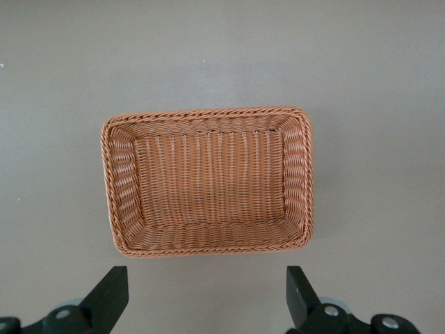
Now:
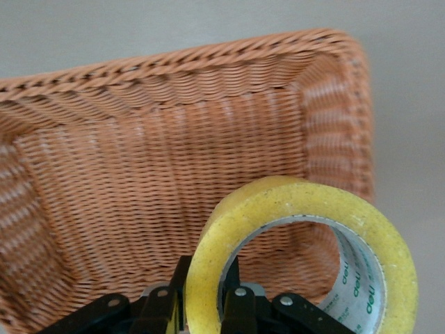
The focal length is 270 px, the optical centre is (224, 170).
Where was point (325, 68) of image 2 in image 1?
[293, 123]
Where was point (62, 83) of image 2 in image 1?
[174, 116]
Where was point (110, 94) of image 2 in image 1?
[191, 123]
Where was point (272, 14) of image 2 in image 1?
[272, 94]
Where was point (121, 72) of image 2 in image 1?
[201, 114]
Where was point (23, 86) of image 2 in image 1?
[157, 116]
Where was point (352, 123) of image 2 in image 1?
[304, 150]
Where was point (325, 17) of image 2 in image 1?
[298, 98]
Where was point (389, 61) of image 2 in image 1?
[330, 123]
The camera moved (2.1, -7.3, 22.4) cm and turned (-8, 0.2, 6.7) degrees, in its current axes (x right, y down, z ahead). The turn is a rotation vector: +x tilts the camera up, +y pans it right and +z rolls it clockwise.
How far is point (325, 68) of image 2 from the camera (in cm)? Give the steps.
In image 1: (293, 123)
Lens distortion: small
Without the rotation = (293, 123) rotated by (8, -0.2, -6.7) degrees = (286, 75)
Disparity in x = 286 - 325 = -39 px
Pixels from centre = 286 - 224 = 62 px
Depth = (focal length * move right - pixels from centre * move ahead) / disparity = (270 * 2.1 - 62 * 22.4) / (-39) = (567 - 1388.8) / (-39) = -821.8 / (-39) = 21.1 cm
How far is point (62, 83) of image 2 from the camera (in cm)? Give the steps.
In image 1: (174, 116)
Lens distortion: small
Without the rotation = (174, 116) rotated by (8, -0.2, -6.7) degrees = (163, 82)
Disparity in x = 163 - 62 = 101 px
Pixels from centre = 163 - 224 = -61 px
Depth = (focal length * move right - pixels from centre * move ahead) / disparity = (270 * 2.1 - (-61) * 22.4) / 101 = (567 - (-1366.4)) / 101 = 1933.4 / 101 = 19.1 cm
